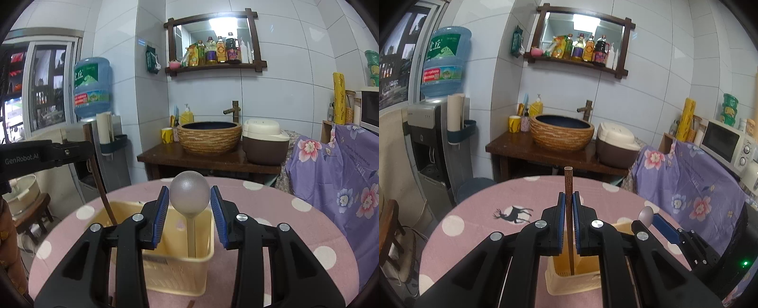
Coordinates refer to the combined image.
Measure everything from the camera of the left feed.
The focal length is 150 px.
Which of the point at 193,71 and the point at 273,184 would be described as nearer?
the point at 273,184

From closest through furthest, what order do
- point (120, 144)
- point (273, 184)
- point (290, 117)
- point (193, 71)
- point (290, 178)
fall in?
point (290, 178), point (273, 184), point (120, 144), point (290, 117), point (193, 71)

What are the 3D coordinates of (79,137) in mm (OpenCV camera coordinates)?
(-634, -88, 664)

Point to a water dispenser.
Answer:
(92,90)

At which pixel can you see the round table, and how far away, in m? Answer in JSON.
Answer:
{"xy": [304, 227], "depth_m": 0.239}

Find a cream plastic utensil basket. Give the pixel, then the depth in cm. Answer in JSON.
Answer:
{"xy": [180, 268], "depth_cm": 10.6}

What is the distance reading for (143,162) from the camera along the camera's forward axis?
0.826 metres

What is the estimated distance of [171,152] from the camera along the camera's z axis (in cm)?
86.9

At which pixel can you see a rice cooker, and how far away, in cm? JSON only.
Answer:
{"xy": [264, 144], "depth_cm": 54.7}

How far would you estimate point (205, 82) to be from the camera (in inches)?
39.54

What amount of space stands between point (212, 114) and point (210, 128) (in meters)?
0.159

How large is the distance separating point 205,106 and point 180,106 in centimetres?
20.1

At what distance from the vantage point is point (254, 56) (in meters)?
0.782

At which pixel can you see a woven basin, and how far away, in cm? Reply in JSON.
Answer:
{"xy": [210, 137], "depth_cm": 69.0}

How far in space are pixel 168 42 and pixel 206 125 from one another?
815 mm

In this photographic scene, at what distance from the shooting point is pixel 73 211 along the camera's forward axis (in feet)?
2.542

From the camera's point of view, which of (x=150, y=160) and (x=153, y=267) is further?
(x=150, y=160)

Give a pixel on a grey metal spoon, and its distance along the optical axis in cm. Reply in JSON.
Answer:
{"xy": [189, 197], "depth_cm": 11.9}

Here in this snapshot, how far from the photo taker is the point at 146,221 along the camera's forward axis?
0.240 ft

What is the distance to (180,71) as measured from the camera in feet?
3.265

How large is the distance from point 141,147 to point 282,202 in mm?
813

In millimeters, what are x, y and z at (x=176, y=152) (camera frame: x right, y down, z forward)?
(-75, -5, 861)

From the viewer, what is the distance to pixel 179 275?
11.4cm
